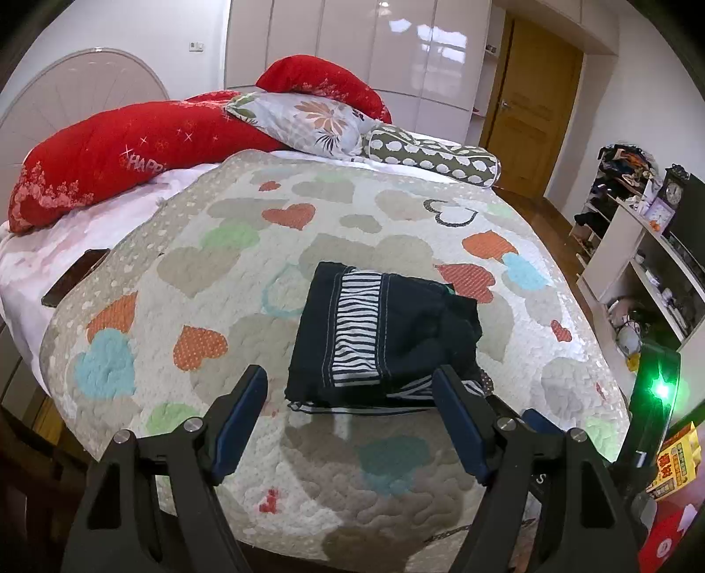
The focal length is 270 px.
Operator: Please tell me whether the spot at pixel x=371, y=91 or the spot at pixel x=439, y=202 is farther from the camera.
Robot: the spot at pixel x=371, y=91
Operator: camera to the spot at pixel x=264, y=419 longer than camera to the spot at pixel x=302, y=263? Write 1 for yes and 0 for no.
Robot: 0
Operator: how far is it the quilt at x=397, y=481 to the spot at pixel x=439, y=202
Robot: 529 mm
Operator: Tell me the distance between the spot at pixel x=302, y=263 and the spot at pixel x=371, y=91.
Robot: 905 mm
